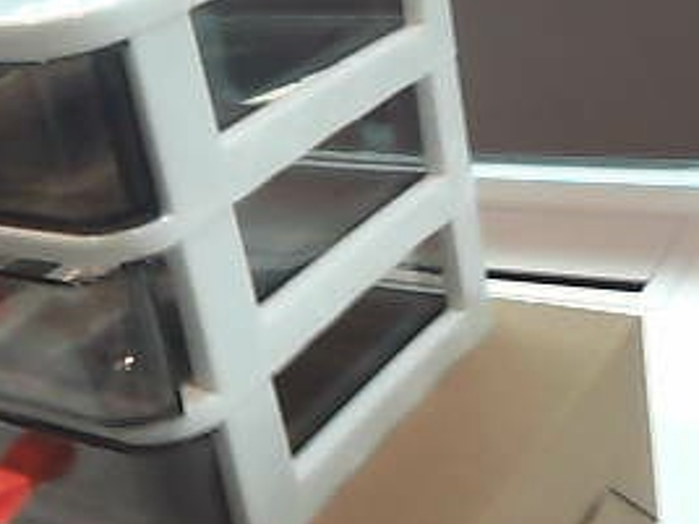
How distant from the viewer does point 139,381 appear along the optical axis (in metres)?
0.287

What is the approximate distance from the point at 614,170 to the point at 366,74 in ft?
1.465

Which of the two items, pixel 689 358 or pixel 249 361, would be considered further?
pixel 689 358

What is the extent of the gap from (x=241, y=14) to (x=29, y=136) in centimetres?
8.5

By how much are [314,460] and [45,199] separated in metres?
0.112

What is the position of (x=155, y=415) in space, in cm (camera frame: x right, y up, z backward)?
(-4.7, -3.8, -28.8)

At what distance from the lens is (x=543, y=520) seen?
35.5cm

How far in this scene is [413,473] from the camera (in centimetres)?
35.2

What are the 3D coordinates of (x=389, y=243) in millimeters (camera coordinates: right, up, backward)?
(12, 6, -362)

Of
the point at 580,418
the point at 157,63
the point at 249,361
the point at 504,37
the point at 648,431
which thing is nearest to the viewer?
the point at 157,63

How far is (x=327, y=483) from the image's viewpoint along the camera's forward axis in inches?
13.42

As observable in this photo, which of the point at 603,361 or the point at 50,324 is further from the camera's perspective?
the point at 603,361

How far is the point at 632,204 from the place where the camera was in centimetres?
72.4

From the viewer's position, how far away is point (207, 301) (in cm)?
28.6

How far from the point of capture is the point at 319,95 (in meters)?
0.324

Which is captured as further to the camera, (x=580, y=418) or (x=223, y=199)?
(x=580, y=418)

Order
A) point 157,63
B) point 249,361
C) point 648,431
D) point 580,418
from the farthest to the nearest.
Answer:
point 648,431
point 580,418
point 249,361
point 157,63

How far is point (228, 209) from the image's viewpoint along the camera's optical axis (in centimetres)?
29.0

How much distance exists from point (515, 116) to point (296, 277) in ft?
1.429

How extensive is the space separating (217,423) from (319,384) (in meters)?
0.072

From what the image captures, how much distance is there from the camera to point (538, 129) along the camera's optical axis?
73.8 centimetres

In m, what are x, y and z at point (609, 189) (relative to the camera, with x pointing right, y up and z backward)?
(0.162, 0.046, -0.745)

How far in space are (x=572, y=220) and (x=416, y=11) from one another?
14.76 inches
